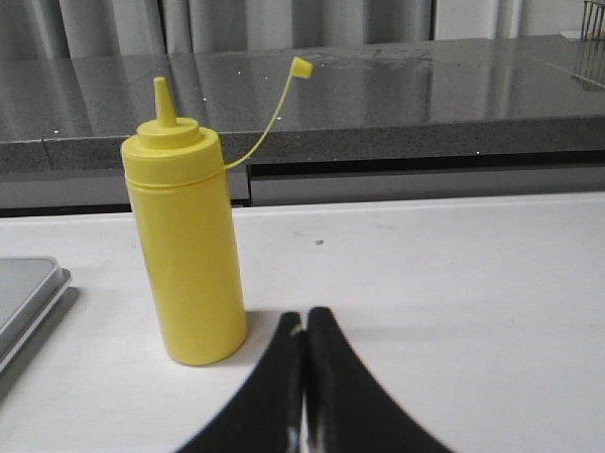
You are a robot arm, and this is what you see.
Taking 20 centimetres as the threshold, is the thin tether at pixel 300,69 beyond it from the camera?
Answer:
yep
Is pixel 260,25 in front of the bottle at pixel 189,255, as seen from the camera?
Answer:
nope
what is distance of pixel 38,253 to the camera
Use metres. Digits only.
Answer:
0.535
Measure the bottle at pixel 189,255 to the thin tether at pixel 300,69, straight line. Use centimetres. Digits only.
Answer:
13.6
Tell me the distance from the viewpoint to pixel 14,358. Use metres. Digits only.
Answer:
0.383
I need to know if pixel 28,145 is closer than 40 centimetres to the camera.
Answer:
nope
